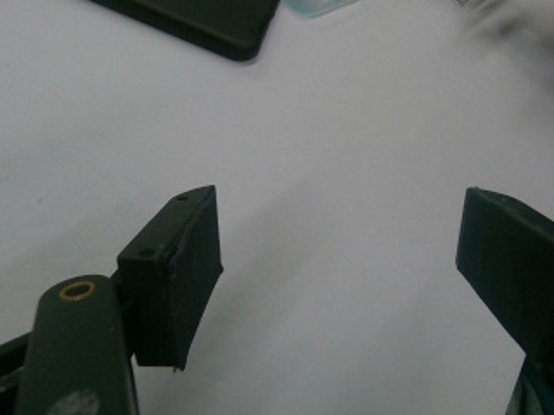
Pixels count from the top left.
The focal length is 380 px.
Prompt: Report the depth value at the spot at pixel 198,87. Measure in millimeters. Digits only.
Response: 188

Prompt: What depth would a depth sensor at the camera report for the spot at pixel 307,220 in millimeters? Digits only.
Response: 169

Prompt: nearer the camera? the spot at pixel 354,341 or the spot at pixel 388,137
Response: spot at pixel 354,341

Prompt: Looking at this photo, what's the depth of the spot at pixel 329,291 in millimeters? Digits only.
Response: 156

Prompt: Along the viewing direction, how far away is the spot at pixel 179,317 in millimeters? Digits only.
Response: 72

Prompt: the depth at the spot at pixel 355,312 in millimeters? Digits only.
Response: 154

